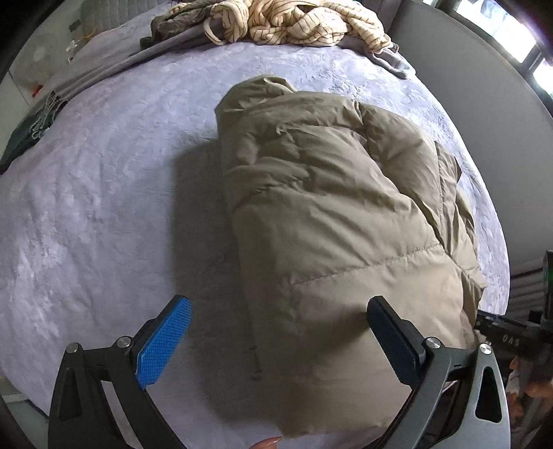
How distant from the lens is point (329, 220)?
129 mm

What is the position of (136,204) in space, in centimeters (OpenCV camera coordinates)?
(-18.5, -4.1, 24.0)

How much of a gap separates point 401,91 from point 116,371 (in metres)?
0.663

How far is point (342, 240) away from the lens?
125 millimetres

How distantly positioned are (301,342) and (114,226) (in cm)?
26.5

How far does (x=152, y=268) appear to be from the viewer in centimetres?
21.7

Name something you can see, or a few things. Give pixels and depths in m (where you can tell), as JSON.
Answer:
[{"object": "dark cloth", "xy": [31, 127]}, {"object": "lilac bedspread", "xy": [103, 193], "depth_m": 0.240}, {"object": "beige puffer jacket", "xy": [331, 221], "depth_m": 0.129}]

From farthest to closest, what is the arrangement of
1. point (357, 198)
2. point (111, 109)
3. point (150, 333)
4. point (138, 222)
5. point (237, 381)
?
point (111, 109), point (138, 222), point (237, 381), point (357, 198), point (150, 333)

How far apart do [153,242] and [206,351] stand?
0.136 m

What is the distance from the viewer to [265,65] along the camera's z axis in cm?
37.1

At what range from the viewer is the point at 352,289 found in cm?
11.7

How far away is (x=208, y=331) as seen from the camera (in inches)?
7.73

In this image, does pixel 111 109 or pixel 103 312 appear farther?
pixel 111 109

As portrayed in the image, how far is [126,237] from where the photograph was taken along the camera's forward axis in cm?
22.2

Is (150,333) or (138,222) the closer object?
(150,333)

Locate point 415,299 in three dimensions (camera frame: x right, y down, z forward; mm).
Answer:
(95, 43, 117)

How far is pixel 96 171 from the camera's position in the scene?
0.825ft

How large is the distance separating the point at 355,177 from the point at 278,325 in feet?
0.361
